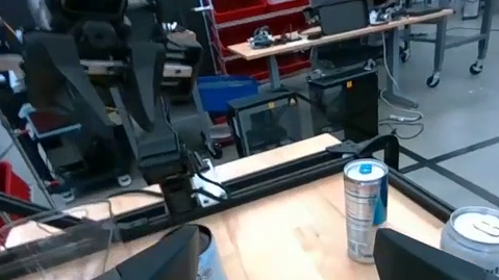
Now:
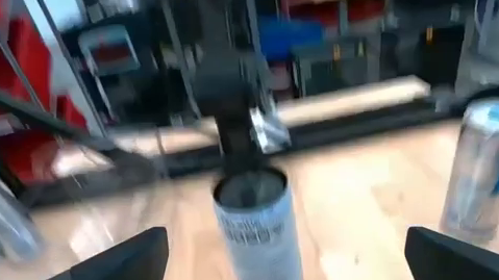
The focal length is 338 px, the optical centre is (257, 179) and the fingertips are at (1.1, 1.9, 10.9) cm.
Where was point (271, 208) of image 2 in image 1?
[201, 257]
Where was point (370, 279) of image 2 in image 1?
out of view
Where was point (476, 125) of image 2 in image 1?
[352, 178]
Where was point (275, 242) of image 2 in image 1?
out of view
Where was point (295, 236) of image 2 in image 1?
[224, 278]
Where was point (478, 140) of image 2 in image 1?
[355, 187]
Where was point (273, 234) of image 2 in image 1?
[204, 277]
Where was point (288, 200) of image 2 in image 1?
[213, 250]
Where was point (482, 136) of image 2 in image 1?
[357, 185]
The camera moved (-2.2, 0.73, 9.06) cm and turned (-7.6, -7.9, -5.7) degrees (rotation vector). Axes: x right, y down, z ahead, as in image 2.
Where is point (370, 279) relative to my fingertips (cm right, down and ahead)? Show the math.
Match in image 1: out of view, so can't triangulate
Depth by eye ≈ 34.2 cm
Right of the camera = (x − centre x) × depth ÷ focal length = (370 − 257) × 34.2 ÷ 338 = 11.4 cm
Down from the camera = (y − centre y) × depth ÷ focal length = (279 − 179) × 34.2 ÷ 338 = 10.1 cm
From the fingertips = (right, down, depth) − fingertips = (11.4, 10.1, 34.2) − (1.1, 1.9, 10.9) = (10.3, 8.2, 23.3) cm
Between the fingers? no
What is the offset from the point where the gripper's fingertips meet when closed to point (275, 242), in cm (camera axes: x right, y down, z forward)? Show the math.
Match in image 1: out of view, so can't triangulate
Depth by eye ≈ 23.2 cm
Right of the camera = (x − centre x) × depth ÷ focal length = (275 − 257) × 23.2 ÷ 338 = 1.2 cm
Down from the camera = (y − centre y) × depth ÷ focal length = (242 − 179) × 23.2 ÷ 338 = 4.3 cm
From the fingertips = (right, down, depth) − fingertips = (1.2, 4.3, 23.2) − (1.1, 1.9, 10.9) = (0.1, 2.4, 12.3) cm
Between the fingers? no
